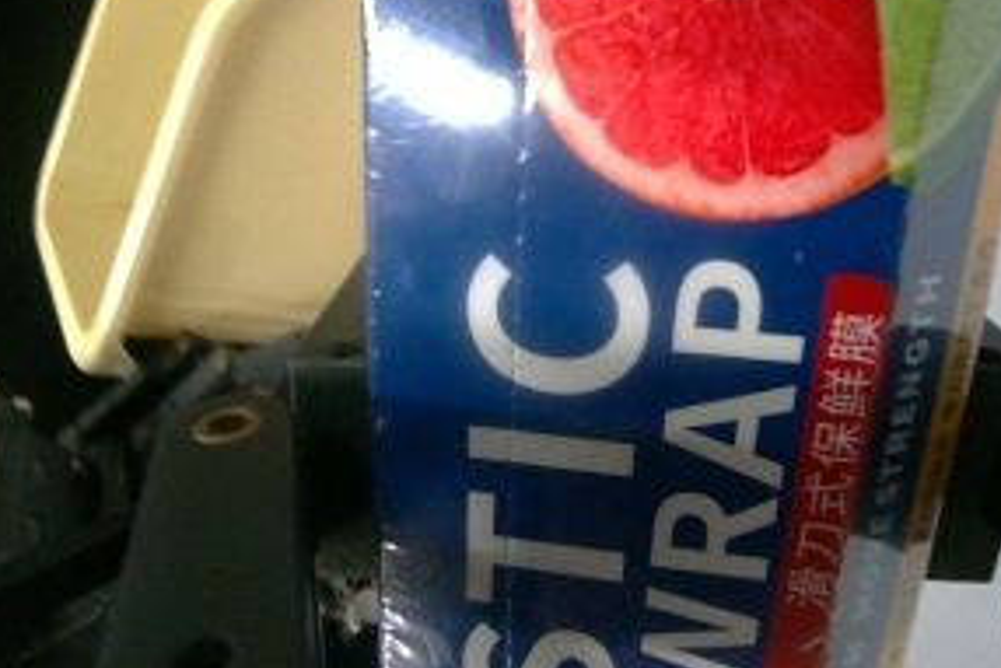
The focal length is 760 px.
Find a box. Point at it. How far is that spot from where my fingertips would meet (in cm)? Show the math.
Where the fingertips would meet: pixel (611, 299), depth ≈ 11.2 cm
Box: pixel (698, 61), depth ≈ 5.7 cm
Ahead = object depth − fingertip depth = 5.7 − 11.2 = -5.5 cm
Right of the fingertips ≈ 0.2 cm
Down from the fingertips ≈ -2.1 cm
Straight-line distance = √(ahead² + right² + down²) = √((-5.5)² + 0.2² + (-2.1)²) = 5.9 cm
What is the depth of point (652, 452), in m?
0.07
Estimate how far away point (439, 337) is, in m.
0.07
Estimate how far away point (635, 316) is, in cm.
6.3
